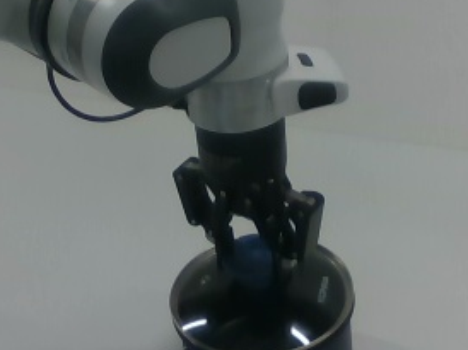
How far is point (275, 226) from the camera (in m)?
0.886
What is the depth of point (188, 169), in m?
0.916
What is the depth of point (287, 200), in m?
0.862
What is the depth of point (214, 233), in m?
0.928
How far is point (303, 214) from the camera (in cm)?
84.7
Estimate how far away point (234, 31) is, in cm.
74.5
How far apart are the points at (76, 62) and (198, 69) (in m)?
0.087
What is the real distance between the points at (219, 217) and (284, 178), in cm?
7.6
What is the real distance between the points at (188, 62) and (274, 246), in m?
0.233
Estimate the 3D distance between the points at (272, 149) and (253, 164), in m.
0.020
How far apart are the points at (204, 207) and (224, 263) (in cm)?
5.5
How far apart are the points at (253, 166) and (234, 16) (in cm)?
14.4
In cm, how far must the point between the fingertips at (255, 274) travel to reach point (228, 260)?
2.8
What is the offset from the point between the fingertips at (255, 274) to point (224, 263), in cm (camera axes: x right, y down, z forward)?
-2.8, -0.9, 0.4
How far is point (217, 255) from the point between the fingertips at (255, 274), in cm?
3.8
